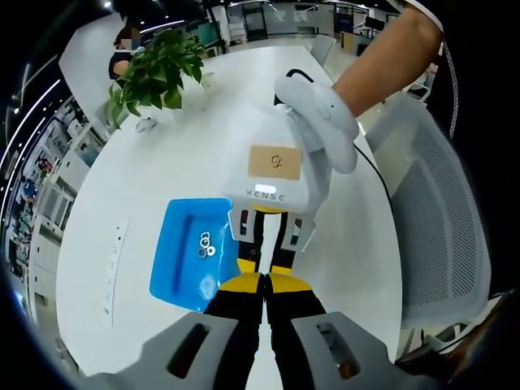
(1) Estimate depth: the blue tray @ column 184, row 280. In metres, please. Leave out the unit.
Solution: 0.240
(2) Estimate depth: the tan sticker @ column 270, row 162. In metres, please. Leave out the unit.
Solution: 0.083
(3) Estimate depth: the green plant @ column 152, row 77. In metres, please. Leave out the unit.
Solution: 0.308
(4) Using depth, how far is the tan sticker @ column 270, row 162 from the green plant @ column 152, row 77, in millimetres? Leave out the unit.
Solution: 486
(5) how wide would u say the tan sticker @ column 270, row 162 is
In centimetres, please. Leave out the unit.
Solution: 1.5
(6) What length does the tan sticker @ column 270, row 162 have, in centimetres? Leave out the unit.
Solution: 2.5
